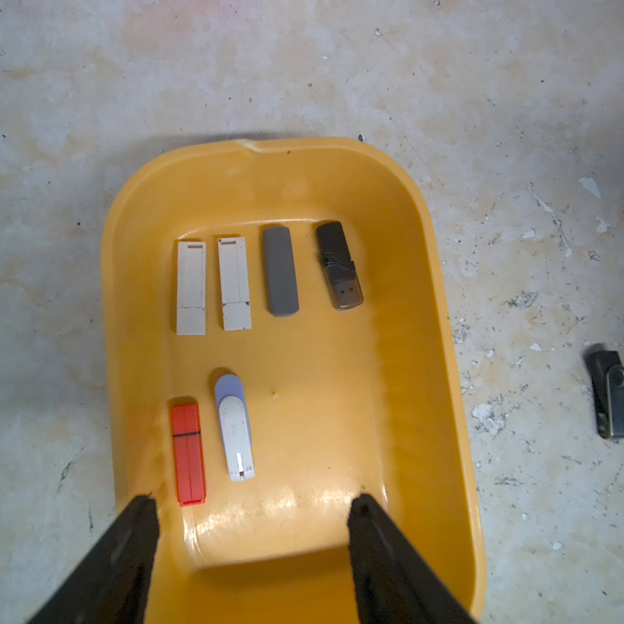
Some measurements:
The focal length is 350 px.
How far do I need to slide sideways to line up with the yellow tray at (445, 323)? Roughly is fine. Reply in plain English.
The sideways correction needed to align the end effector with the yellow tray at (445, 323) is 9 cm to the right.
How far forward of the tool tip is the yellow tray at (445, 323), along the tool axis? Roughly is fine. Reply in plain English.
The forward distance from the fingertips along the gripper's pointing direction to the yellow tray at (445, 323) is 9 cm.
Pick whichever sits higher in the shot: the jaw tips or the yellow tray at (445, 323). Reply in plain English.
In the shot, the yellow tray at (445, 323) appears higher than the jaw tips.
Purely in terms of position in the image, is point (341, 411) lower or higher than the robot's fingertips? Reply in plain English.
Point (341, 411) is higher in the image.
